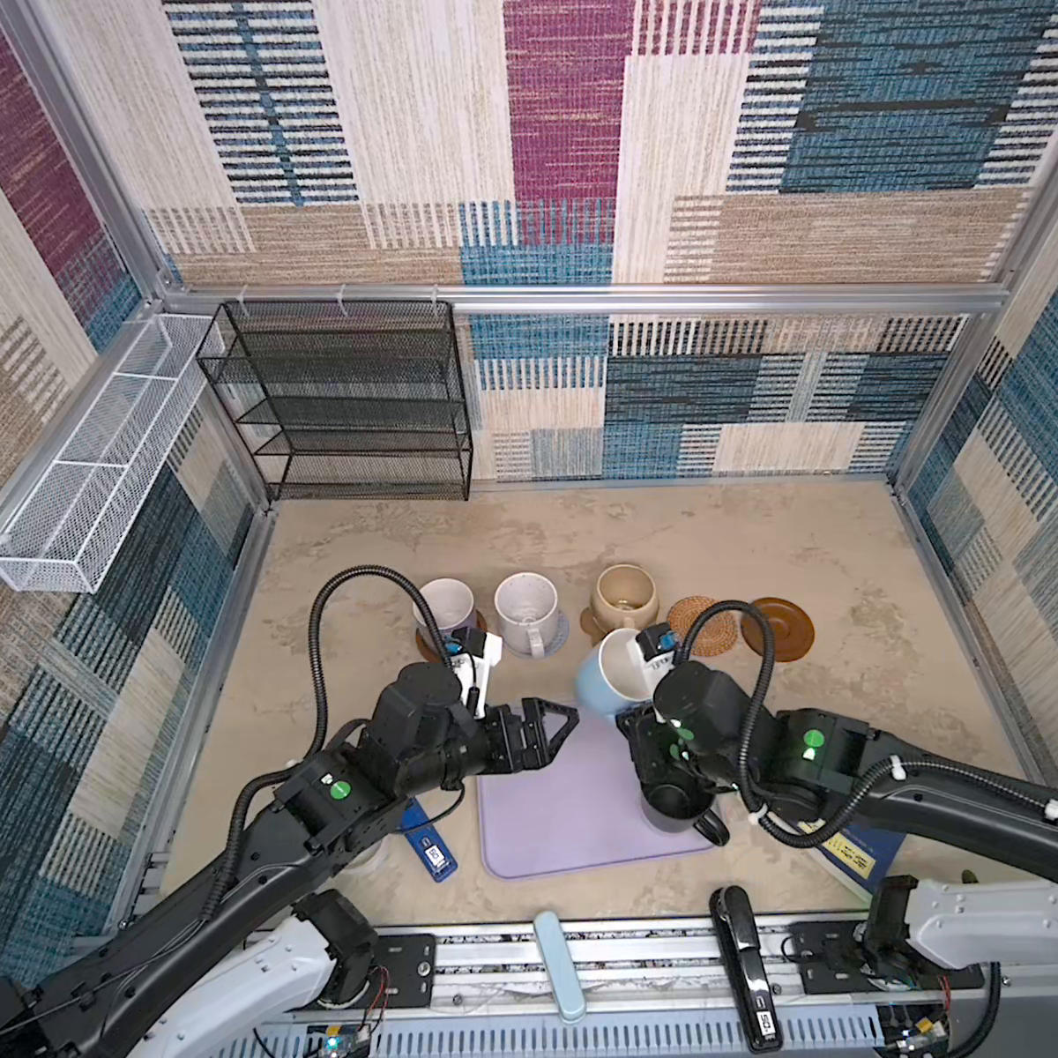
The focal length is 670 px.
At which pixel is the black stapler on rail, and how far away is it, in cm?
(729, 905), 74.3 cm
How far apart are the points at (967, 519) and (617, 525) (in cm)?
56.6
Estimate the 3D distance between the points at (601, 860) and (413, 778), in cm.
34.8
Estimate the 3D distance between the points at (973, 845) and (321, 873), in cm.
48.6
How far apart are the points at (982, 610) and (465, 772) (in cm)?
87.9
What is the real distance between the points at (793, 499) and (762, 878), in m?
0.651
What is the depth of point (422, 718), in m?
0.555
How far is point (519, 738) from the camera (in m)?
0.648
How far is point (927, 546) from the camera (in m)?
1.190
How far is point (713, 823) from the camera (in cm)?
76.4
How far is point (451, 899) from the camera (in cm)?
79.8
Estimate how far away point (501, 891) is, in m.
0.799
